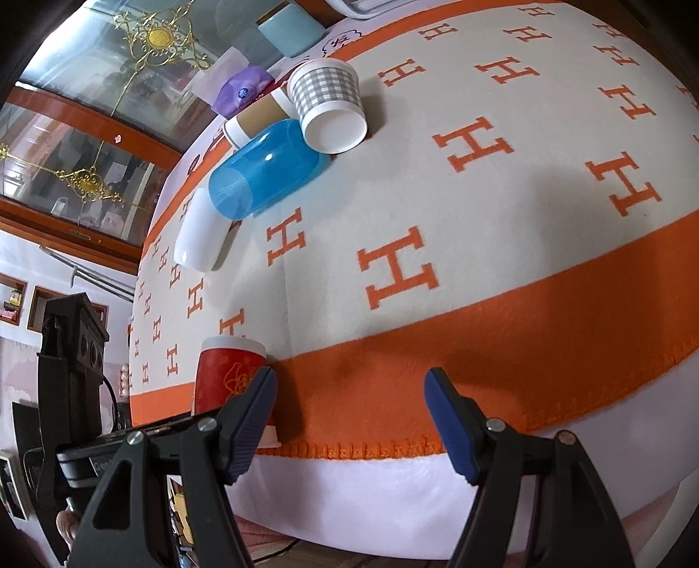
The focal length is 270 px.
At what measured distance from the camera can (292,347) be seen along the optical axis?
0.195 metres

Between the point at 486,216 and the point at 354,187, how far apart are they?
0.105 meters

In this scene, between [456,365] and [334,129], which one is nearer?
[456,365]

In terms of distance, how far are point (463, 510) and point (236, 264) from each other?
0.291 m

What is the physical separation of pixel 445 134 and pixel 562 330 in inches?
6.13

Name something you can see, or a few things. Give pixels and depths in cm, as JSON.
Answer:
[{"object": "purple pack", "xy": [243, 89], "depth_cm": 38.4}]

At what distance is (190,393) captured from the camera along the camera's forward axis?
0.899 ft

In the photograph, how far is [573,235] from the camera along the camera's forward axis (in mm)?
106

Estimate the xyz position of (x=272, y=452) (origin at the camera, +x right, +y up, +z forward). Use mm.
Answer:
(-63, -123, 186)

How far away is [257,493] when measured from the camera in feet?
0.611

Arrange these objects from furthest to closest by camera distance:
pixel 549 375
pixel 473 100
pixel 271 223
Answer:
pixel 271 223 > pixel 473 100 > pixel 549 375

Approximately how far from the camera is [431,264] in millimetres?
151

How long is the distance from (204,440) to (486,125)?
0.239 meters

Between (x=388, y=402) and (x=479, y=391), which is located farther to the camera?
(x=388, y=402)

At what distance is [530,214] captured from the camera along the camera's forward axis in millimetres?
123

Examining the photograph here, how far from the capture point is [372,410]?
0.150m

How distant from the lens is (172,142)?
618mm

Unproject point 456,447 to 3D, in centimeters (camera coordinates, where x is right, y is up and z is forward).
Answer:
(3.7, -5.1, 7.8)
